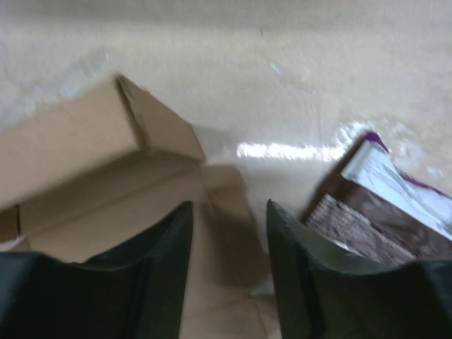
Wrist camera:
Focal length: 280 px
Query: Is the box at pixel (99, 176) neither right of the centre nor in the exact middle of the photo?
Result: yes
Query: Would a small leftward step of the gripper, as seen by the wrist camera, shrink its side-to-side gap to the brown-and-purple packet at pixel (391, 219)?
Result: no
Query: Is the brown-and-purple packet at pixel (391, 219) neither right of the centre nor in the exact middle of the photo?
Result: no
